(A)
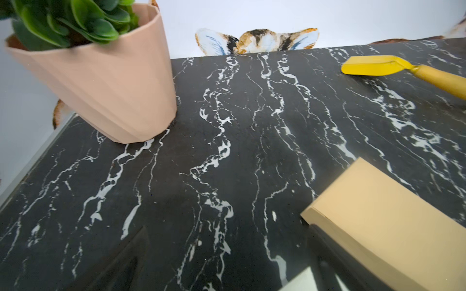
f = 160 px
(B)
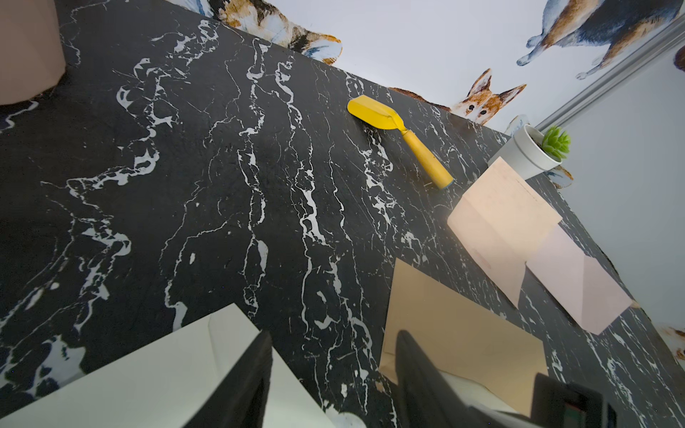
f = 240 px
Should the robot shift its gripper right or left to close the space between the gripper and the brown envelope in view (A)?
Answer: Right
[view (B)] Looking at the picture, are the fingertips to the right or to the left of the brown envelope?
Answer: Left
